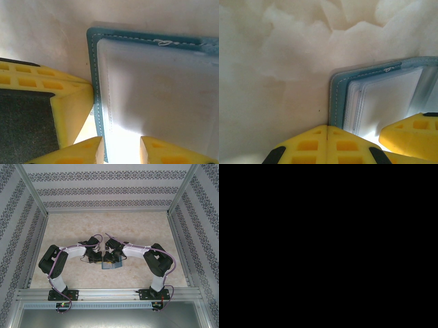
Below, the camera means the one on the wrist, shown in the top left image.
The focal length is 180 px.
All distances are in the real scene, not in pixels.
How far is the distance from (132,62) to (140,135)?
0.045 meters

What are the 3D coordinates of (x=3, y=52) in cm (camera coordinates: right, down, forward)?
(-9.8, -2.8, 16.9)

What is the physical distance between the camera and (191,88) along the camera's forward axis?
0.249ft

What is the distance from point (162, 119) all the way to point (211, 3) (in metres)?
0.057

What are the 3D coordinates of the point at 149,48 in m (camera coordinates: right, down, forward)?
(0.019, -0.015, 0.079)

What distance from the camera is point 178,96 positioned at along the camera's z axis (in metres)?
0.081

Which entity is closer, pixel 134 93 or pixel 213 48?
pixel 213 48

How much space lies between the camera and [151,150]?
73 mm

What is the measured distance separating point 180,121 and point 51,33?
0.095 meters

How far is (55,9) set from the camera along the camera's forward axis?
10.7cm

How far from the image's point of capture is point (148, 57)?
82mm

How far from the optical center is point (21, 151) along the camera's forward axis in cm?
7.9

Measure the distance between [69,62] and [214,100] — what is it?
8.9 cm

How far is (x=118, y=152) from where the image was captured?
0.126 meters

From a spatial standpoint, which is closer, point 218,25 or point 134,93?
point 218,25

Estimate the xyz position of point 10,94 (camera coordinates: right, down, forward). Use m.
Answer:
(-0.038, 0.005, 0.070)

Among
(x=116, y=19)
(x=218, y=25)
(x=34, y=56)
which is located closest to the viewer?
(x=218, y=25)

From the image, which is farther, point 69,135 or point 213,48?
point 69,135

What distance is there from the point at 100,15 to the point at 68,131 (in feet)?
0.198

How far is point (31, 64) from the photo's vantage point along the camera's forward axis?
11.3 centimetres

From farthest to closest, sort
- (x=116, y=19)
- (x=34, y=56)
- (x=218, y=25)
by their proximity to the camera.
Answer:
(x=34, y=56) > (x=116, y=19) > (x=218, y=25)

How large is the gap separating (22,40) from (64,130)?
0.301ft

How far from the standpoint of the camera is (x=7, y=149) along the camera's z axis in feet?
0.249
